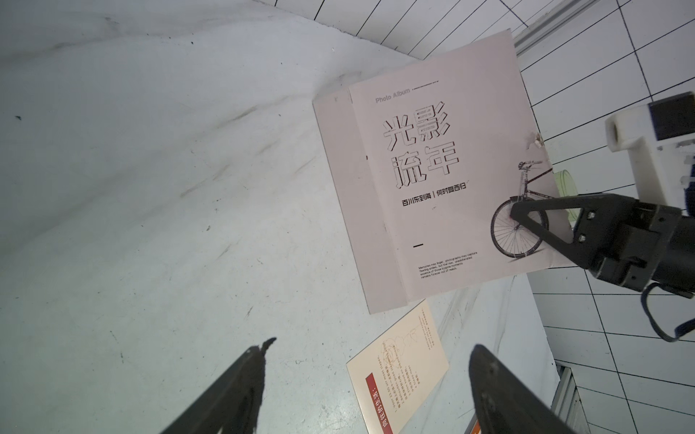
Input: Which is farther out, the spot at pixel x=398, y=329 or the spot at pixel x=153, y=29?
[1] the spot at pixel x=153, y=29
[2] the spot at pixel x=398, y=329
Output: 2
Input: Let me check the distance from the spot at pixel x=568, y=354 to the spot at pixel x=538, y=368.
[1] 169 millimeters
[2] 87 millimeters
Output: 1
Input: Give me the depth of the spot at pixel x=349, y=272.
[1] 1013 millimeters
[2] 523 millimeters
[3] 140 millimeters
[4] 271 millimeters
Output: 4
